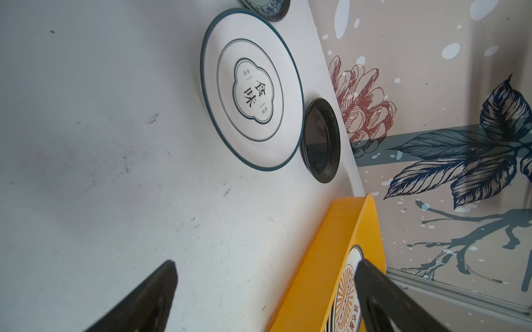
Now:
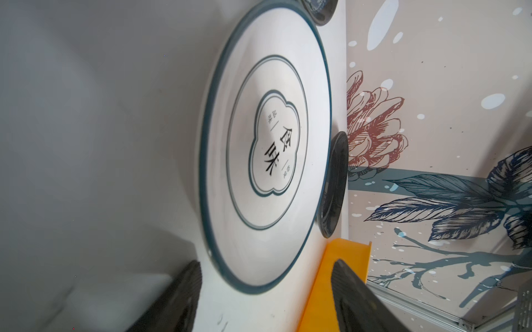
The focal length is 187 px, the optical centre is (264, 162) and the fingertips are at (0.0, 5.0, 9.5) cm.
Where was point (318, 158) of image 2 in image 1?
[294, 110]
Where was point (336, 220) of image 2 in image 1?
[334, 171]
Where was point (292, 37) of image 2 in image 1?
[252, 28]
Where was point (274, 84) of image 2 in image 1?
[244, 55]
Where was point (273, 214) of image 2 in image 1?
[258, 134]
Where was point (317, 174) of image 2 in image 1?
[295, 122]
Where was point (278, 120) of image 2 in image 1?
[252, 75]
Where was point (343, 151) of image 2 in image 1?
[327, 112]
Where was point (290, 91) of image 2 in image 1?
[259, 60]
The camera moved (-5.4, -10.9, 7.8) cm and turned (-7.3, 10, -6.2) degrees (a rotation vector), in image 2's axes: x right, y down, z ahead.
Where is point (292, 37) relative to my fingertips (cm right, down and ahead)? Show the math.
Same point in image 1: (252, 28)
Lens distortion: small
With the camera's turn undone = (252, 28) rotated by (7.3, -10, 6.2) degrees = (233, -18)
Parallax in x = 233 - 292 = -59 px
Pixels from centre = 233 - 264 = -31 px
Depth = (focal length · move right - pixels from centre · move ahead) / parallax = (187 · (-5.4) - (-31) · 7.8) / (-59) = (-1009.8 - (-241.8)) / (-59) = -768 / (-59) = 13.0 cm
Right of the camera ≈ 1.9 cm
Down from the camera ≈ -8.1 cm
From the fingertips = (right, down, depth) - fingertips = (1.9, -8.1, 13.0) - (0.0, 5.0, 9.5) = (1.9, -13.1, 3.5) cm
Between the fingers? no
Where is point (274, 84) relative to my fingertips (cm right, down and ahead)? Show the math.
Same point in image 1: (244, 55)
Lens distortion: small, but non-square pixels can throw off triangulation
Estimated depth ≈ 13.7 cm
Right of the camera ≈ 0.7 cm
Down from the camera ≈ -5.3 cm
From the fingertips = (right, down, depth) - fingertips = (0.7, -5.3, 13.7) - (0.0, 5.0, 9.5) = (0.7, -10.3, 4.2) cm
Between the fingers? no
